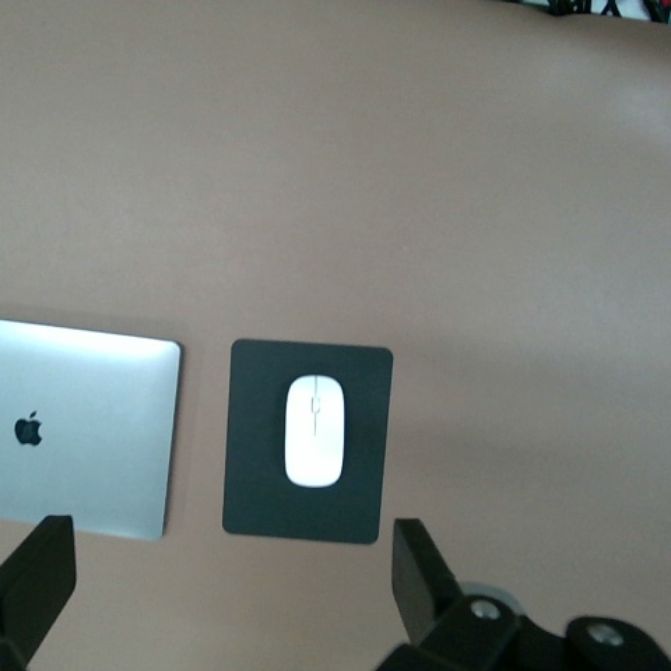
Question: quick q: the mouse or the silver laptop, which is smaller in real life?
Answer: The mouse

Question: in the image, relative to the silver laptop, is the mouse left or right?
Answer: Right

